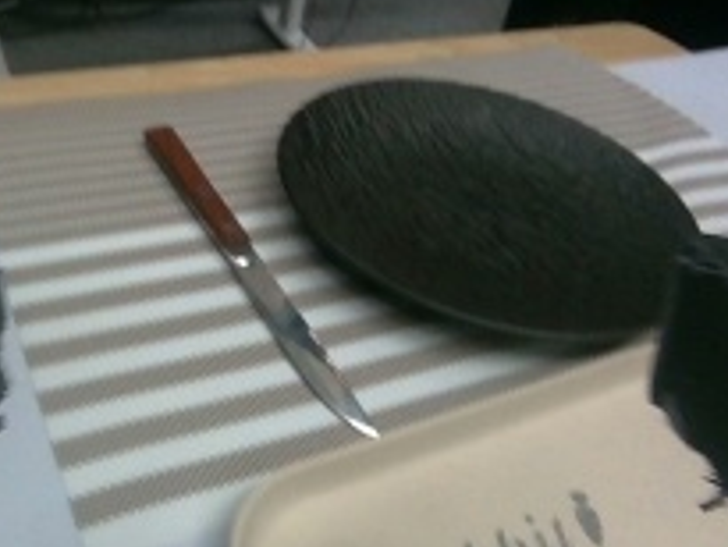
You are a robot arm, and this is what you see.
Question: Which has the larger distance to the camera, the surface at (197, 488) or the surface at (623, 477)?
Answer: The surface at (623, 477).

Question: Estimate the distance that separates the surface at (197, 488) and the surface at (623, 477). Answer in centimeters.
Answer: About 15.2 cm.

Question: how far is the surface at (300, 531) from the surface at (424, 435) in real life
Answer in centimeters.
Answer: About 5.6 cm.

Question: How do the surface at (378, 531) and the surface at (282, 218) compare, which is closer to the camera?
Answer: The surface at (378, 531).

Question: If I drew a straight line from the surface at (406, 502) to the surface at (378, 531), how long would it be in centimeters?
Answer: About 1.6 cm.

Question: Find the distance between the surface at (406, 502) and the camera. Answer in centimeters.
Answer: About 26.2 cm.

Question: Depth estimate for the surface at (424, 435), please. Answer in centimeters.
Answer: About 27.4 cm.

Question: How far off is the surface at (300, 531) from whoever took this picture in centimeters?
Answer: About 24.4 cm.

